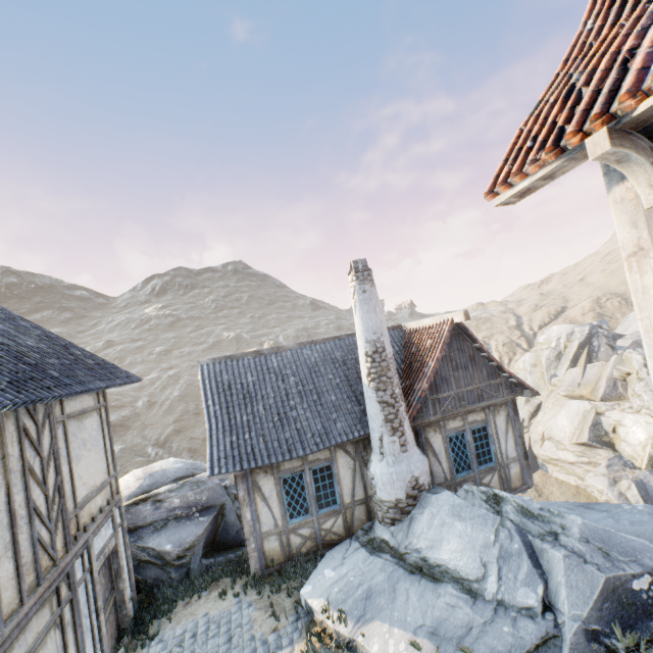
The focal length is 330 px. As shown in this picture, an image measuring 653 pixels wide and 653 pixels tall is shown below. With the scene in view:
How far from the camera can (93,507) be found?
6922 millimetres

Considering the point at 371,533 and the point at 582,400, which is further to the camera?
the point at 582,400

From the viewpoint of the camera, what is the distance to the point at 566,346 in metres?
33.5

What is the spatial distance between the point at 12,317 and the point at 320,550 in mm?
10349

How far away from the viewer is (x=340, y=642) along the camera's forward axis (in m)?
6.38

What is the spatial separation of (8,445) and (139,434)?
35846 mm

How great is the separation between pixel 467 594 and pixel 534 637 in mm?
1193

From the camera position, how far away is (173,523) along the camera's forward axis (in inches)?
384

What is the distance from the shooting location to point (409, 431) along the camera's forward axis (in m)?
9.15

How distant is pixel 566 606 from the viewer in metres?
5.57

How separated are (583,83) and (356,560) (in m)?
9.68

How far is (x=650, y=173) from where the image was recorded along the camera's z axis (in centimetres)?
227

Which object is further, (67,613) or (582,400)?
(582,400)

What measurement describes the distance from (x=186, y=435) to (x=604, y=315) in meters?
54.4

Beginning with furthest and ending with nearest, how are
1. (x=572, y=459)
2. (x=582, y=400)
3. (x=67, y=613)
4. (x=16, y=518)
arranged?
(x=582, y=400)
(x=572, y=459)
(x=67, y=613)
(x=16, y=518)

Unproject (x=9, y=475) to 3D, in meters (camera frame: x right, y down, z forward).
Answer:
(-4.48, 2.11, 4.62)

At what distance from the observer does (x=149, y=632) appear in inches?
299

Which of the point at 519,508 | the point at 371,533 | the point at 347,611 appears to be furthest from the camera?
the point at 371,533

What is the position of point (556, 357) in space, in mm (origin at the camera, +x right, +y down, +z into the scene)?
(23717, 3208, 33656)

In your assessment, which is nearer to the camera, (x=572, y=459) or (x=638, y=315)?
(x=638, y=315)

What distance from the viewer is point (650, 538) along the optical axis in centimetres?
735

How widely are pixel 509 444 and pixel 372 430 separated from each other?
4.99 m

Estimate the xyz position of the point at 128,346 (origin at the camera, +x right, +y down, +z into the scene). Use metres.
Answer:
(-38.75, 3.88, 63.75)
